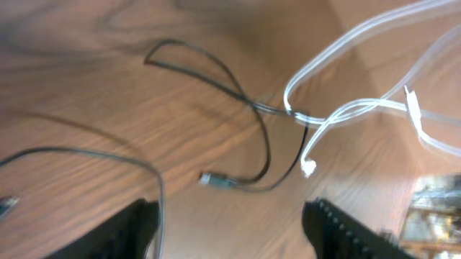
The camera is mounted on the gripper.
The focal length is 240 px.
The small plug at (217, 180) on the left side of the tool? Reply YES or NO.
YES
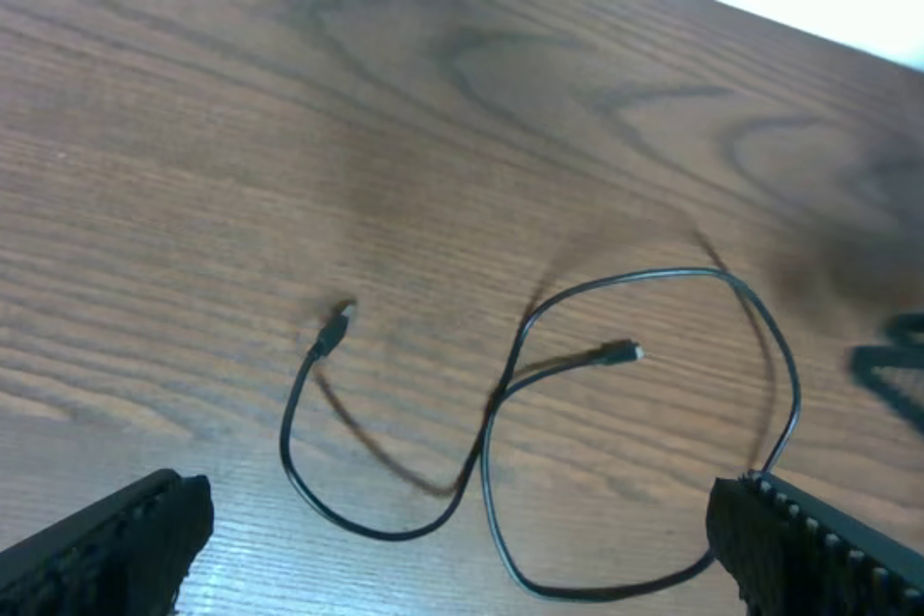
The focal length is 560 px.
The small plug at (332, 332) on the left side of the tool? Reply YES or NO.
YES
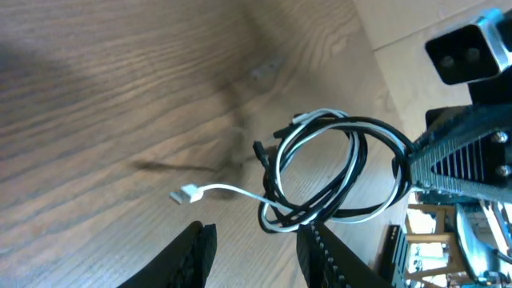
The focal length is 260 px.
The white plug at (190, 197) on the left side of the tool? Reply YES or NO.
YES
